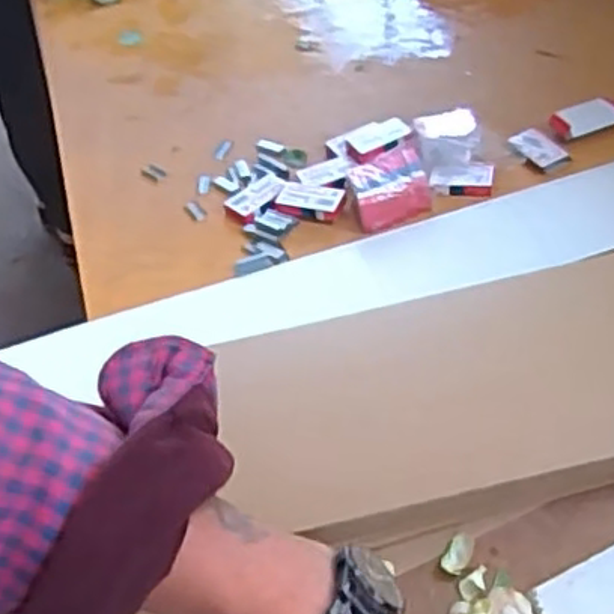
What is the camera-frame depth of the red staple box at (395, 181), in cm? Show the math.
Edge pixels: (353, 202), (428, 178)
Real size across the line of sight: about 8.5 cm
Size in pixels = sqrt((428 - 353)^2 + (202 - 178)^2) = 79 px
Focal length: about 870 px
Distance = focal length * real size / size in pixels = 870 * 8.5 / 79 = 93.6 cm
